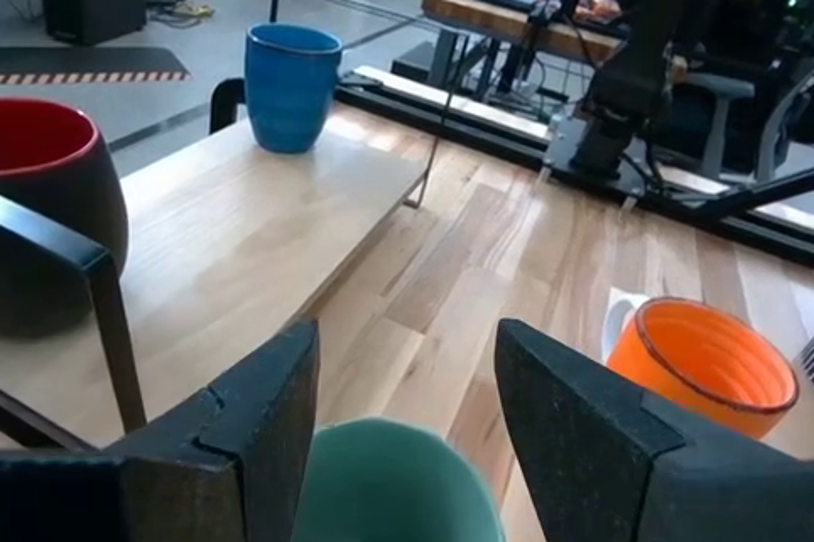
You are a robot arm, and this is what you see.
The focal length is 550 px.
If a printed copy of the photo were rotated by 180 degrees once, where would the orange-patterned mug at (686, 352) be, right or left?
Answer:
left
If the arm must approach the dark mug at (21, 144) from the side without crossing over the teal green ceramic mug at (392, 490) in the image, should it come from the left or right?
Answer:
left
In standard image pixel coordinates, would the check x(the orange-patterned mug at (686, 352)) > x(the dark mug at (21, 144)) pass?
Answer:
yes
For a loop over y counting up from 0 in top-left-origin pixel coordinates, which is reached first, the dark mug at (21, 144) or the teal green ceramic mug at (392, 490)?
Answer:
the dark mug
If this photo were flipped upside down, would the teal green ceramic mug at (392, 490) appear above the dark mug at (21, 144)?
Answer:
yes
